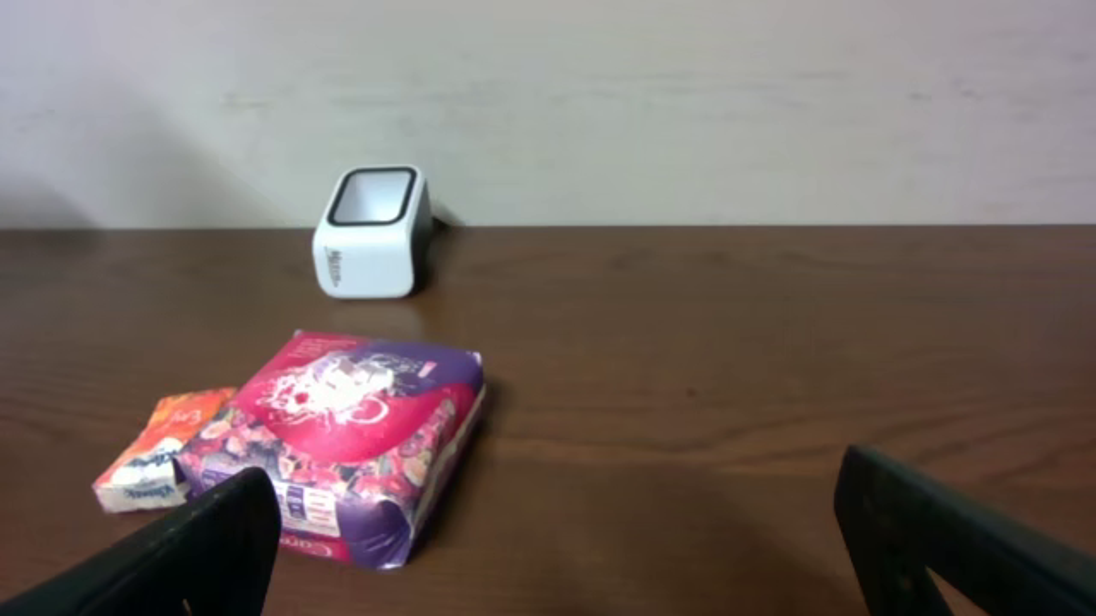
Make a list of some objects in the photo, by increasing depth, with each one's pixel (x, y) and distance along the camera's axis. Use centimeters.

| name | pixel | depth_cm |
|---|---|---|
| pink and purple package | [357, 438] | 26.2 |
| orange and white packet | [144, 476] | 28.5 |
| white plastic device | [370, 240] | 45.9 |

